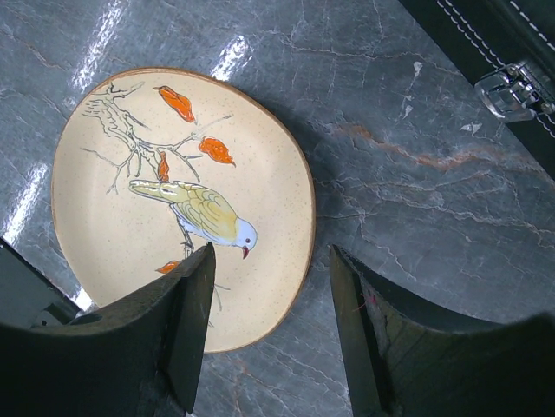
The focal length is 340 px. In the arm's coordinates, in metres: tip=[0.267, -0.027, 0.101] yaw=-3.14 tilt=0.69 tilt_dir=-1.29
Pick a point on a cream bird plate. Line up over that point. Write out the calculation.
Cream bird plate: at (172, 164)
Spot straight below the gripper: (296, 220)
Gap right in the image ≈ -0.092 m
Gap up in the image ≈ 0.033 m
Image right, in the arm's axes = (cos(yaw), sin(yaw)) = (cos(-3.14), sin(-3.14)) = (-1.000, -0.002)
Image up, in the arm's axes = (-sin(yaw), cos(yaw)) = (0.002, -1.000)
Move = gap right × image right + gap up × image up = -0.092 × (-1.000, -0.002) + 0.033 × (0.002, -1.000) = (0.092, -0.033) m
Goal = tip + move = (0.267, -0.027) + (0.092, -0.033) = (0.359, -0.060) m
Distance to move = √(0.092² + (-0.033)²) = 0.098 m
Lined up already (within 0.02 m)? 0.098 ≥ 0.02, so no
